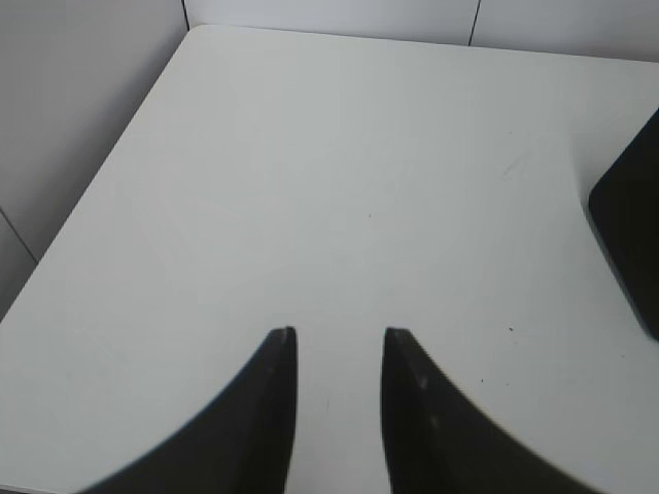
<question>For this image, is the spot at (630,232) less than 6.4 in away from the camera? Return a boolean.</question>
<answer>False</answer>
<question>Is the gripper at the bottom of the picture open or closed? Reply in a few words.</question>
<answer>It is open.</answer>
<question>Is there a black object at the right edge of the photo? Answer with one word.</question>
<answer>Yes</answer>
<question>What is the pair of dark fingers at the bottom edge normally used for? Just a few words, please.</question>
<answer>Gripping and holding objects</answer>
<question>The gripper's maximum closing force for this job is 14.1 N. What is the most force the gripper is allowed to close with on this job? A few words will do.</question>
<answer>14.1 N</answer>
